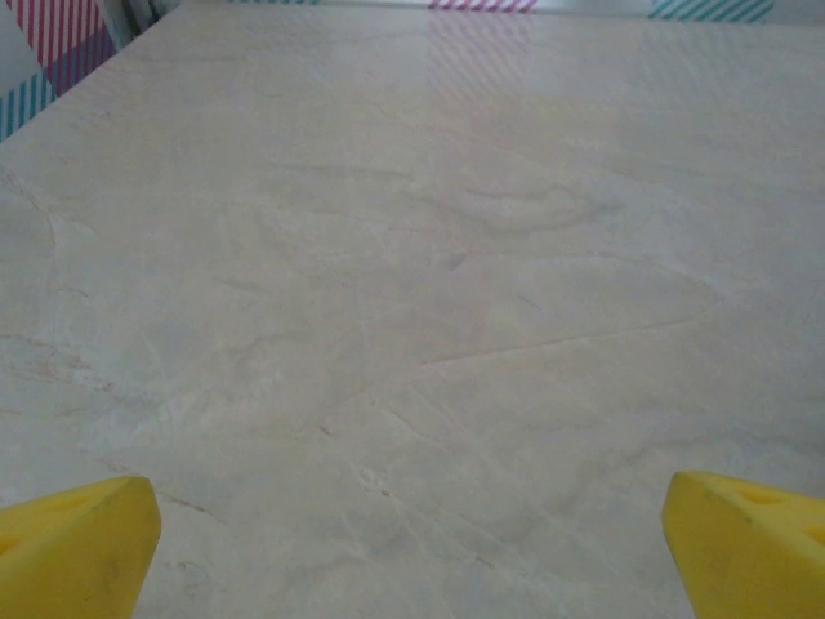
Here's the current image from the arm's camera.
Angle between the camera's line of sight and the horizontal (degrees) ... 49
